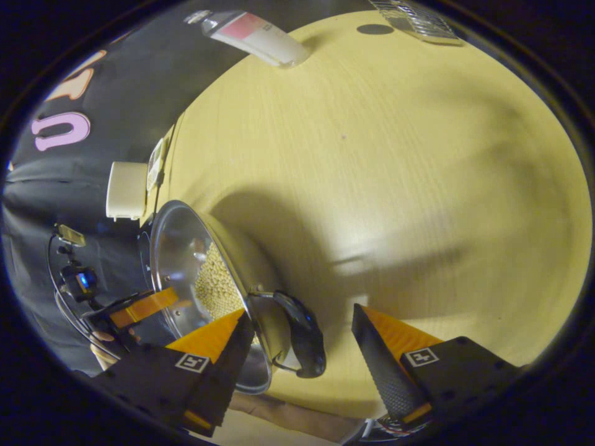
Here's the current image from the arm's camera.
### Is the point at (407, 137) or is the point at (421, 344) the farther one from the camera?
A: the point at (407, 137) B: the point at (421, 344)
A

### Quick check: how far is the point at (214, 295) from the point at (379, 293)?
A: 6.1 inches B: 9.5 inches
B

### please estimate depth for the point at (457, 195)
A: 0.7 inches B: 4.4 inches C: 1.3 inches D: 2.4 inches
B

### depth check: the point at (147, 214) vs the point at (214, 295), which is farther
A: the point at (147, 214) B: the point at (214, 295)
A

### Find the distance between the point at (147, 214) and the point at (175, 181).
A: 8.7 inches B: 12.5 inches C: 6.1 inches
B

